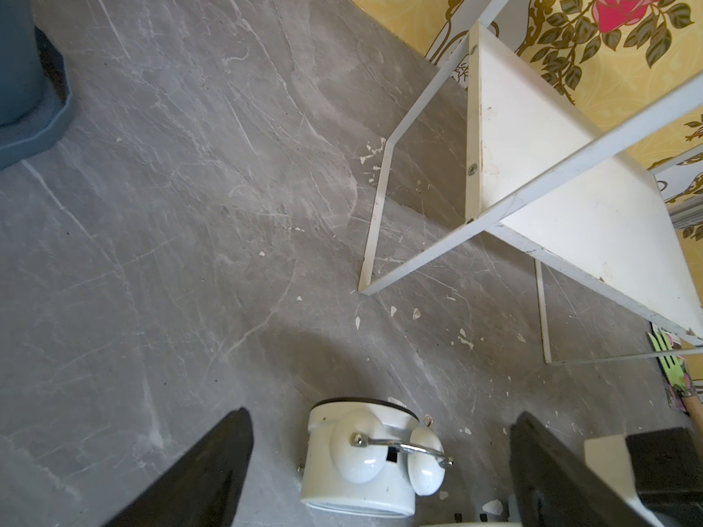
Question: What's the along-axis gap between the gripper tips and the round white twin-bell alarm clock @ [361, 459]? Measure in millimeters.
Answer: That'd be 36 millimetres.

Question: Where does the round white twin-bell alarm clock @ [361, 459] sit laterally compared with the fingertips? Measure in millimeters.
Answer: Roughly 7 millimetres to the left for the round white twin-bell alarm clock @ [361, 459].

